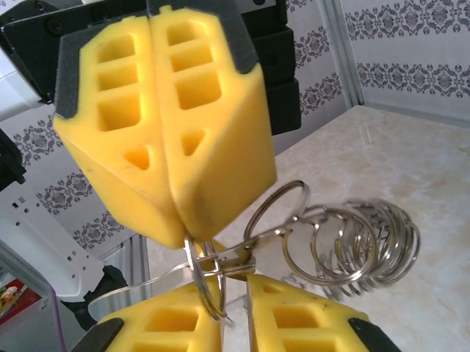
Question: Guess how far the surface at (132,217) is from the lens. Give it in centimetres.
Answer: 7

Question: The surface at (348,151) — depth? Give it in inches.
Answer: 27

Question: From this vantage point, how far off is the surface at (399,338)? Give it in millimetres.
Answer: 338

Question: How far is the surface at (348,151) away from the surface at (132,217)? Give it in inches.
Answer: 27

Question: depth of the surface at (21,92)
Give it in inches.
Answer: 9

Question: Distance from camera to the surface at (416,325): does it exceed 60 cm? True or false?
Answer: False

